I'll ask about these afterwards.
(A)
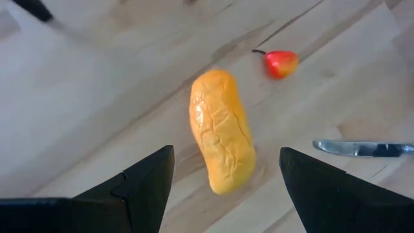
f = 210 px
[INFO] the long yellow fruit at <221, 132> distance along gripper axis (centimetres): 7.1
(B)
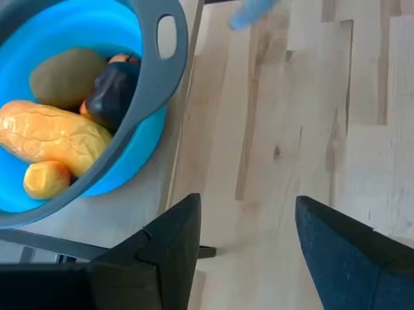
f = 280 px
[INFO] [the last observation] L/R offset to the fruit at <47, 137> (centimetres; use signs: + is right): -14.4
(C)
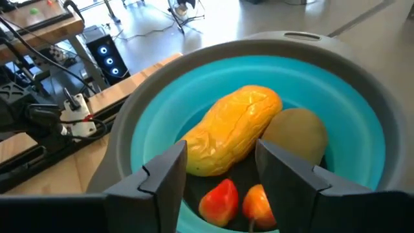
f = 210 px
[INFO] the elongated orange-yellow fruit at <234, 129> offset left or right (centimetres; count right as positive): 1.4
